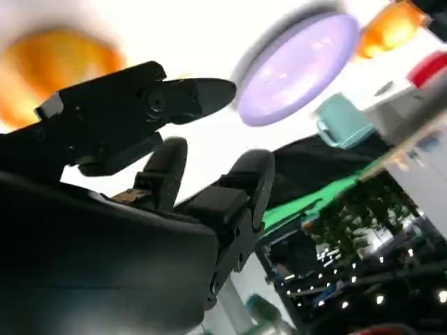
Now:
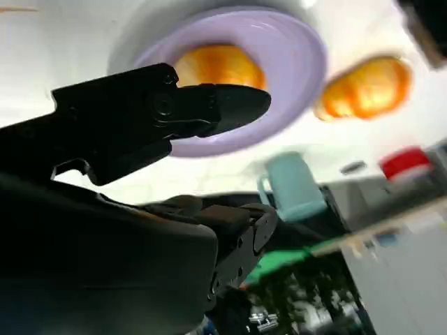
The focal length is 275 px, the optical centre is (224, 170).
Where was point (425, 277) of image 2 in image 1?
out of view
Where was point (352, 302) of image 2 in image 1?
[409, 215]
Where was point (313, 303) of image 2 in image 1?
[372, 227]
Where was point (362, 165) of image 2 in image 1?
[392, 84]
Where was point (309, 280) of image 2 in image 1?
[362, 206]
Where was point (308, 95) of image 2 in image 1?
[347, 52]
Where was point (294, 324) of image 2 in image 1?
[358, 250]
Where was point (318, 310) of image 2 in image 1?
[378, 232]
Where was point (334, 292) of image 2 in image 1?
[389, 210]
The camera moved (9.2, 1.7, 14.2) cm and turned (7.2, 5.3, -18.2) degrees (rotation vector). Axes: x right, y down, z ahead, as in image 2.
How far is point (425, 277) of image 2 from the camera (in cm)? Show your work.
Same point in image 1: out of view, so can't triangulate
Depth ≈ 172.7 cm
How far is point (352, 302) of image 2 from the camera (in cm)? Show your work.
Same point in image 1: (409, 215)
Lens distortion: small
Corrected for the turn = (409, 215) rotated by (-7.2, -5.3, 18.2) degrees = (353, 299)
Parallax in y = 299 - 302 = -3 px, too small to triangulate
Depth ≈ 354.3 cm
